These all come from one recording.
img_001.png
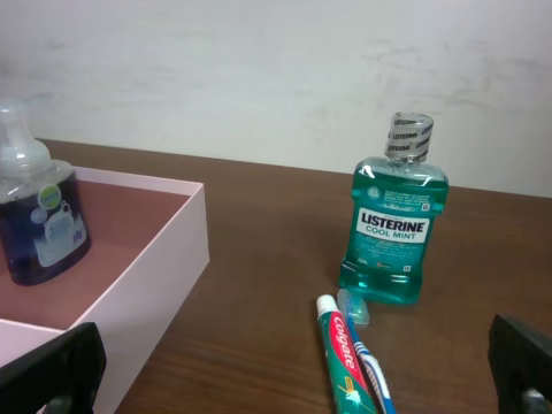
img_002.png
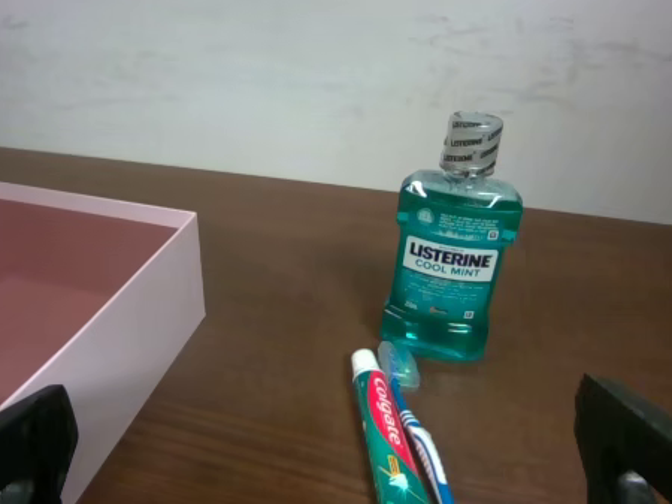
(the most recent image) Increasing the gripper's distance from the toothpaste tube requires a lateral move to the left.
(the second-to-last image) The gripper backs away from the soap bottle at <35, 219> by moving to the right.
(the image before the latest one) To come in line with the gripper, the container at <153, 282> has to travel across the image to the right.
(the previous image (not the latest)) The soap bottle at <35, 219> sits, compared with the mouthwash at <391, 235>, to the left in the photo.
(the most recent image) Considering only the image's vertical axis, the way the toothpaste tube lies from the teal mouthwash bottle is down.
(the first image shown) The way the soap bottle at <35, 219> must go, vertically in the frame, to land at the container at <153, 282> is down.
